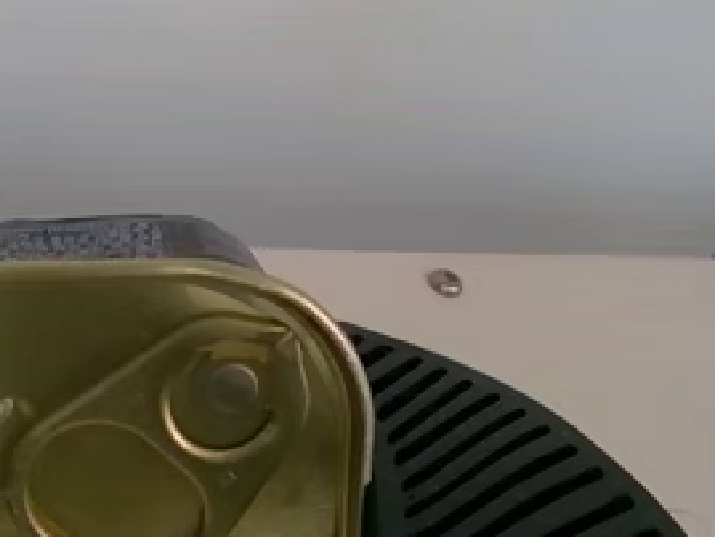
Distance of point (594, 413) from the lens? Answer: In this image, the depth of point (594, 413) is roughly 0.404 meters.
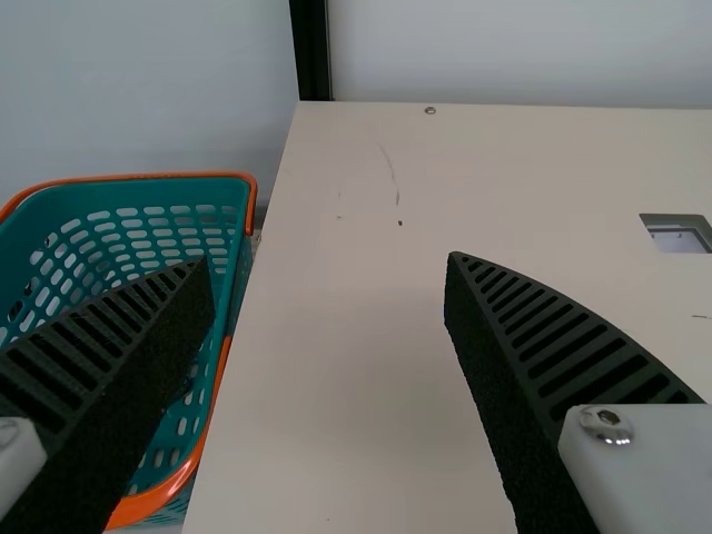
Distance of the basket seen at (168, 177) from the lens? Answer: In this image, the depth of the basket seen at (168, 177) is roughly 0.539 meters.
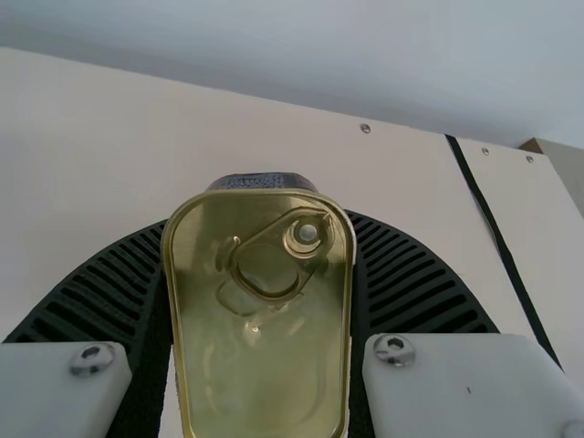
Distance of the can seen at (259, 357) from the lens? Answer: In this image, the depth of the can seen at (259, 357) is roughly 0.105 meters.
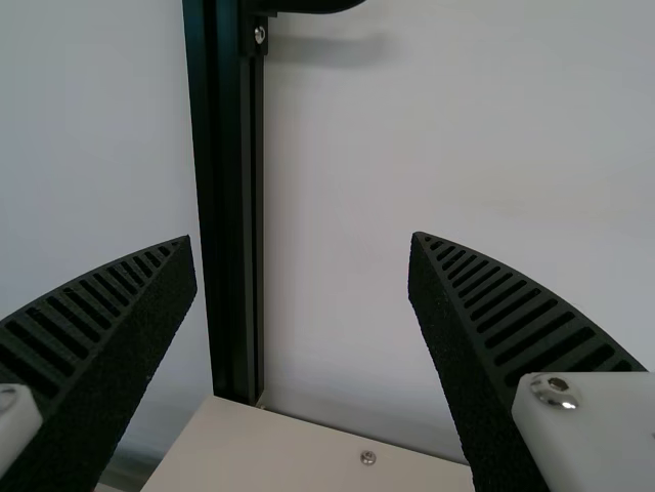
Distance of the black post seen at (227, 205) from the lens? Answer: In this image, the depth of the black post seen at (227, 205) is roughly 0.312 meters.
